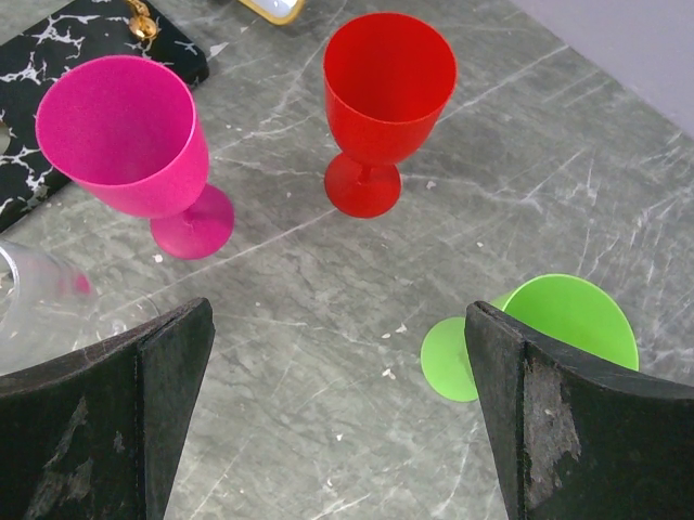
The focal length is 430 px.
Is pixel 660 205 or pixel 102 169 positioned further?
pixel 660 205

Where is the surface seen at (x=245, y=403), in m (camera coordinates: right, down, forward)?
(-0.092, 0.123, 0.357)

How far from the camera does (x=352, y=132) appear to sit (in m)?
0.274

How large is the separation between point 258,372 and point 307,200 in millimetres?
163

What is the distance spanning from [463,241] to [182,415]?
1.109ft

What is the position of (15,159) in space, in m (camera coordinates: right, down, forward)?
(-0.297, -0.085, 0.368)

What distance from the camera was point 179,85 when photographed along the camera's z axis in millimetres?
247

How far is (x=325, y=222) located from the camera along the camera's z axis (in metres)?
0.405

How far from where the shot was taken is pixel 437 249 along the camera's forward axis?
410 millimetres

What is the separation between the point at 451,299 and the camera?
399 mm

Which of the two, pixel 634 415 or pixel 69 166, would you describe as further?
pixel 69 166

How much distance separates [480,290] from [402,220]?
0.328ft

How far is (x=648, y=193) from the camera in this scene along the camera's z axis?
1.485 feet

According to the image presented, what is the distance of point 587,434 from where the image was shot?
7.5cm

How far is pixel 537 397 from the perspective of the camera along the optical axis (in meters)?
0.094

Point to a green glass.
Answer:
(564,325)

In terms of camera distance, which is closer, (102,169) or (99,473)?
(99,473)

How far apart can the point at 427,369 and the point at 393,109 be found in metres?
0.223
